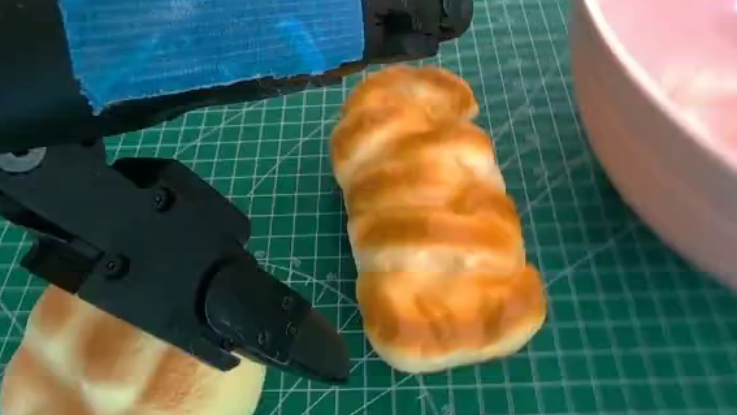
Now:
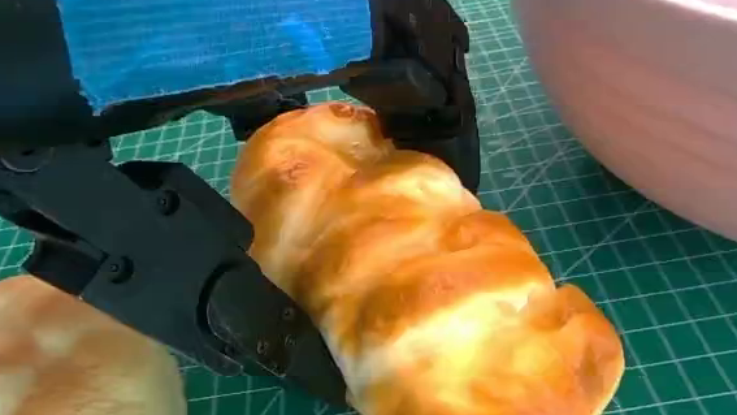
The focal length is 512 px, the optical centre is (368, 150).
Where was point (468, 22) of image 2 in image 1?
[518, 0]
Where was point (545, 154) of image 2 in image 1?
[571, 154]
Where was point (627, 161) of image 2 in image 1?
[640, 206]
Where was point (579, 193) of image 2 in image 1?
[595, 196]
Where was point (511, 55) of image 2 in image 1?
[556, 45]
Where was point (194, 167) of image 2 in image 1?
[259, 124]
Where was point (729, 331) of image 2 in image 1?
[691, 333]
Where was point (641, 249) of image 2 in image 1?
[637, 255]
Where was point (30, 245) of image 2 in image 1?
hidden
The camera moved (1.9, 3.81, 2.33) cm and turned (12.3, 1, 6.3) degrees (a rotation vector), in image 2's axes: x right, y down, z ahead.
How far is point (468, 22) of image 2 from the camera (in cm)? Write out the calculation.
In image 1: (518, 0)
Lens distortion: small
Corrected for the turn = (518, 0) rotated by (-12.3, -1, -6.3) degrees = (492, 100)
Disparity in y = 100 - 22 = 78 px
Pixels from centre = 100 - 150 = -50 px
Depth = (focal length × move down - pixels from centre × move ahead) / disparity = (512 × 3.81 - (-50) × 2.33) / 78 = (1950.72 - (-116.5)) / 78 = 2067.22 / 78 = 26.5 cm
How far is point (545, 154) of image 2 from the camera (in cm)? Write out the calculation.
In image 1: (571, 154)
Lens distortion: small
Corrected for the turn = (571, 154) rotated by (-12.3, -1, -6.3) degrees = (570, 243)
Disparity in y = 243 - 154 = 89 px
Pixels from centre = 243 - 150 = 93 px
Depth = (focal length × move down - pixels from centre × move ahead) / disparity = (512 × 3.81 - 93 × 2.33) / 89 = (1950.72 - 216.69) / 89 = 1734.03 / 89 = 19.5 cm
